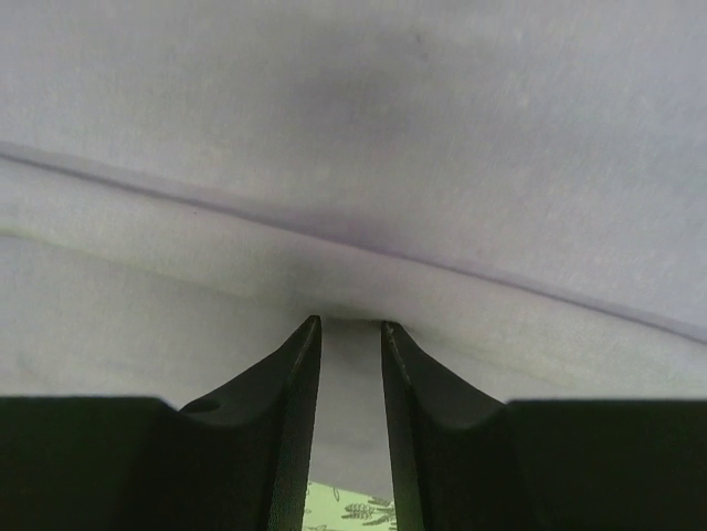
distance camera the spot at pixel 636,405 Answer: 3.4 centimetres, roughly.
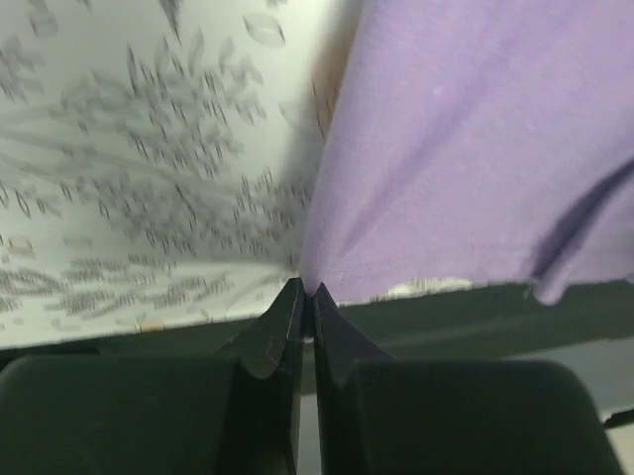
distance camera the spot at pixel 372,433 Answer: 2.9 centimetres, roughly.
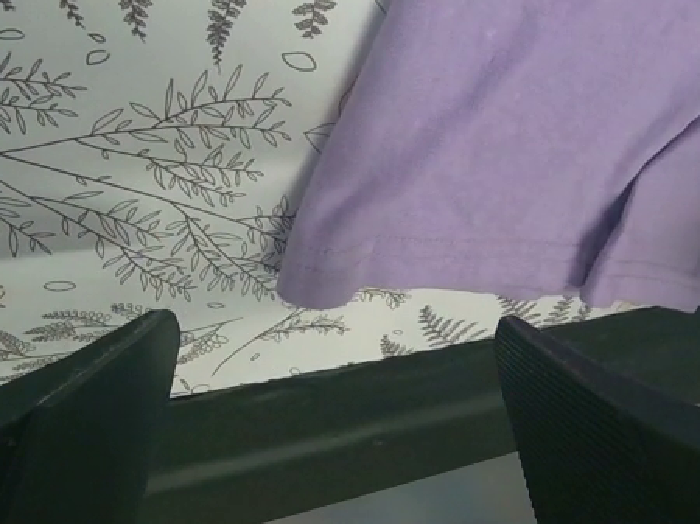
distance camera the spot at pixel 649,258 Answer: 25.8 centimetres, roughly.
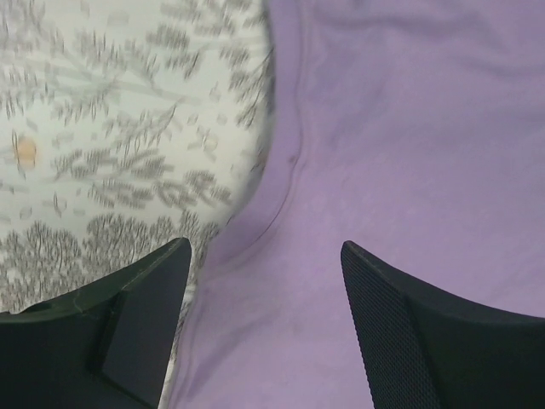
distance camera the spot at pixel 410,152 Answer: 24.0 centimetres, roughly.
